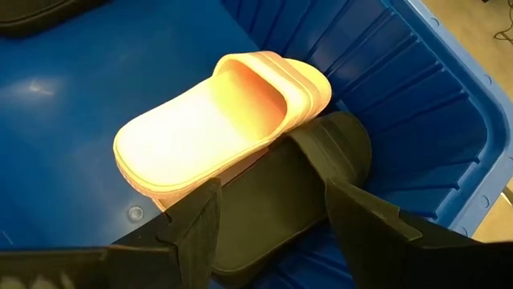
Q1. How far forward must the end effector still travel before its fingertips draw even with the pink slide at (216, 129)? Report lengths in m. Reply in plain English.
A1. To be level with the pink slide at (216, 129), the gripper must still advance 0.136 metres.

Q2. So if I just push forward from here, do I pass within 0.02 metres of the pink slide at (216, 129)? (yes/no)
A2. No

